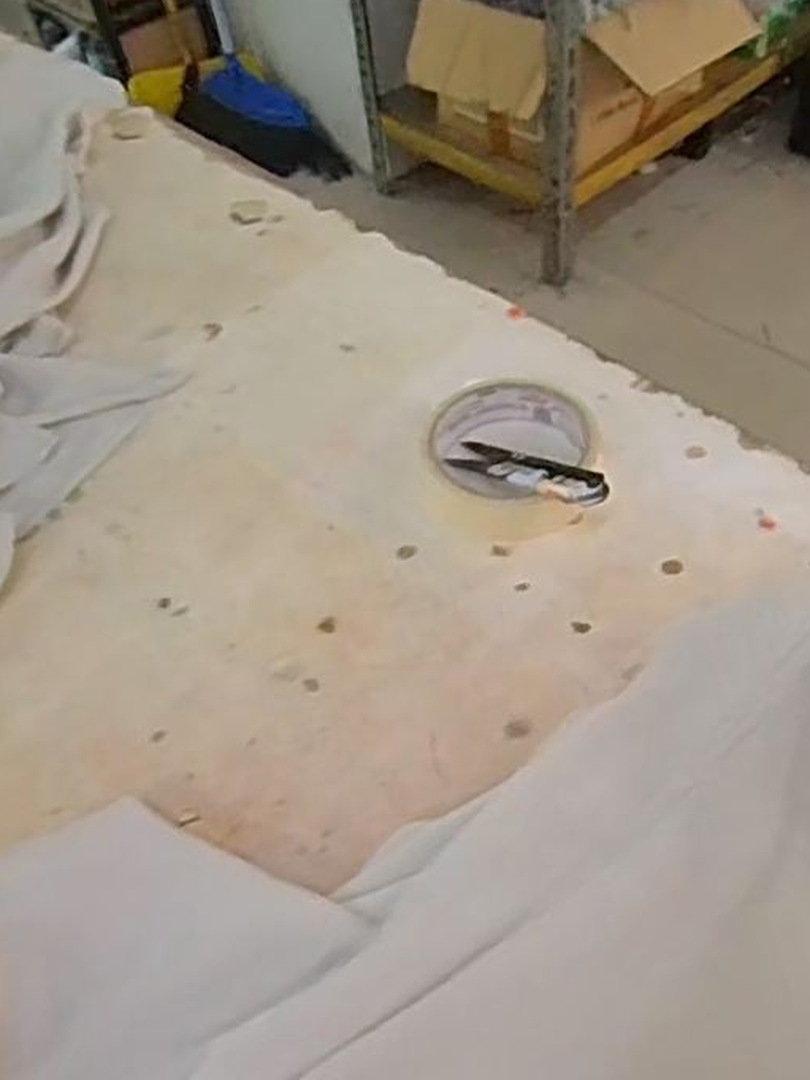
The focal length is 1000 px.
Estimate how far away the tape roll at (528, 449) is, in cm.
51.2
